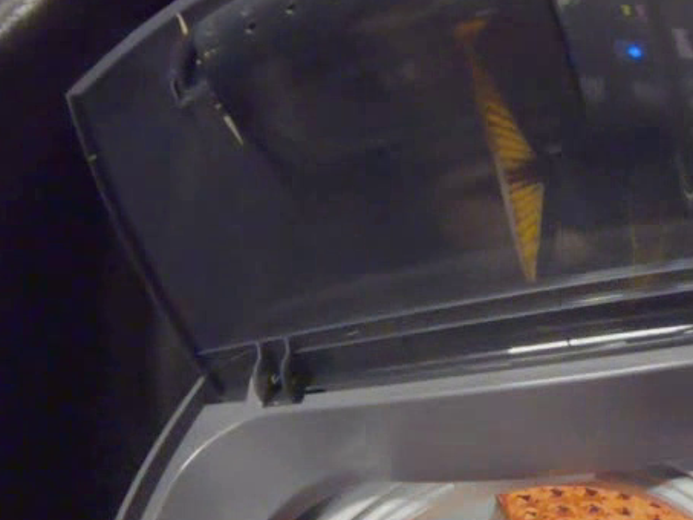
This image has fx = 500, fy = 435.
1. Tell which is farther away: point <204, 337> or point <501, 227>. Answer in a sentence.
Point <204, 337> is further away.
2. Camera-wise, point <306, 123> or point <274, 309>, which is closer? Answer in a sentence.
Point <306, 123> is the nearer one.
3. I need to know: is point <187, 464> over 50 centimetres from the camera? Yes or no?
No.
